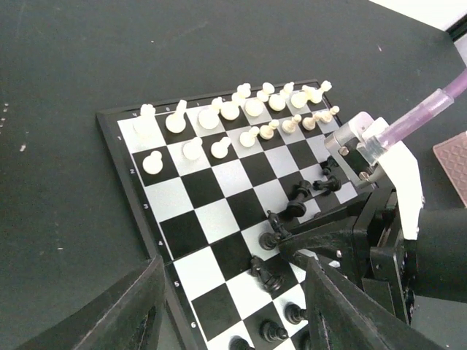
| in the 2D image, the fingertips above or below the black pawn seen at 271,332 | above |
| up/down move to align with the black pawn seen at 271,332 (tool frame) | down 13 centimeters |
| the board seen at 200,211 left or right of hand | left |
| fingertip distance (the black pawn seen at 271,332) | 16 centimeters |
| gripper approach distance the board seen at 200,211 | 14 centimeters |
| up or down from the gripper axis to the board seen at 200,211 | down |
